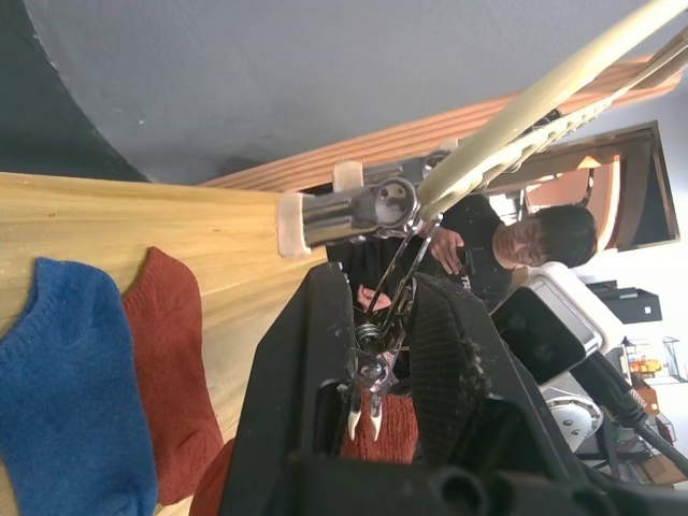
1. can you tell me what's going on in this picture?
a black gripper is around a metal clip above a wooden surface with blue and rust-red socks on it, and a person in dark clothes is in the background.
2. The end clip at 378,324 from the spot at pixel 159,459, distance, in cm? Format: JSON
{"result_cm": 27.1}
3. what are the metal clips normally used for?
holding things in place
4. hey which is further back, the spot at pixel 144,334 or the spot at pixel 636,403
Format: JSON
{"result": "spot at pixel 144,334"}
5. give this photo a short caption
gripper with metal clips and colorful socks
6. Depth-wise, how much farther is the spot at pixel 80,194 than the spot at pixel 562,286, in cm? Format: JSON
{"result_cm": 13.3}
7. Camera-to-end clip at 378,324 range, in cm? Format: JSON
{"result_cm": 10.6}
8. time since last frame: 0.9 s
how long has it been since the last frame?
it's been 0.9 s since the last frame.
